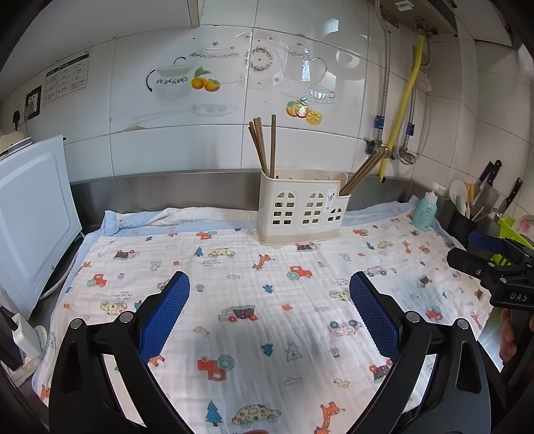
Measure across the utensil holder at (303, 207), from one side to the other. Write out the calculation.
Real span ≈ 15.6 cm
Edges: (303, 242), (305, 170)
Span in pixels = √((305 - 303)² + (242 - 170)²) = 72 px
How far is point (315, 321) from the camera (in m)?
0.263
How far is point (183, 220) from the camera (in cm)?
44.3
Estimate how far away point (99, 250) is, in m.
0.319
